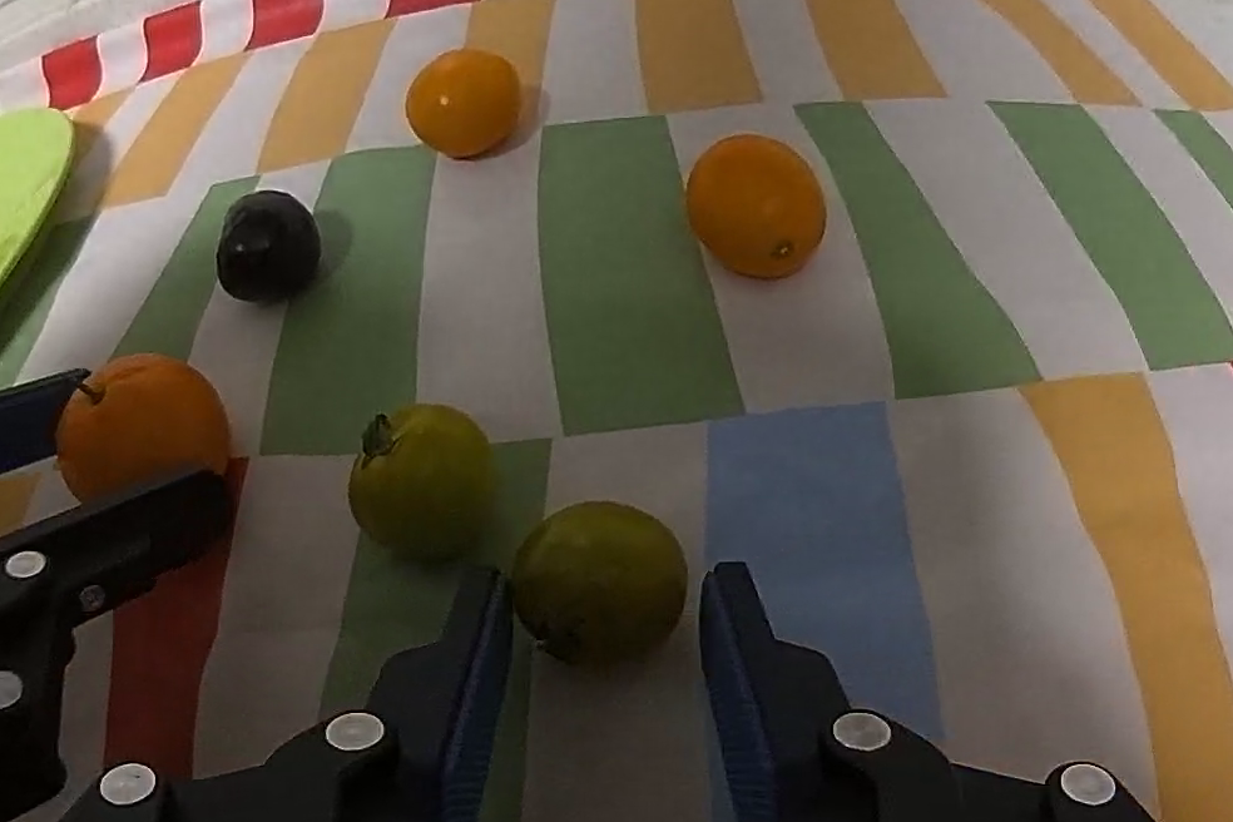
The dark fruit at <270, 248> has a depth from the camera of 17.9 cm.
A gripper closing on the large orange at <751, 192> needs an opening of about 3.4 cm.
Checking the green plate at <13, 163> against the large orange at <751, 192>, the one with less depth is the large orange.
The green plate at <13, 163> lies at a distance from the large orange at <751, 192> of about 31.1 cm.
